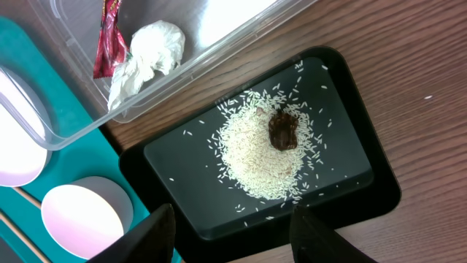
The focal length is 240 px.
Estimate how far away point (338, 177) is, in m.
0.279
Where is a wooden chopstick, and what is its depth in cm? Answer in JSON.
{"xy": [26, 242], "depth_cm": 41.6}
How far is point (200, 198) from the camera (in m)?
0.323
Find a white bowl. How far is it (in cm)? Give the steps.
Position in the image: (86, 210)
Endpoints: (53, 238), (120, 188)
Apparent span = sqrt((120 - 53)**2 + (238 - 188)**2) = 84 px
Physical span ~ 11.6 cm
Depth = focal length * physical span / apparent span = 240 * 11.6 / 84 = 33.1 cm
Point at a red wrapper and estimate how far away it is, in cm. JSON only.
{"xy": [112, 48], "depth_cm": 24.9}
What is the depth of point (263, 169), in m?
0.290
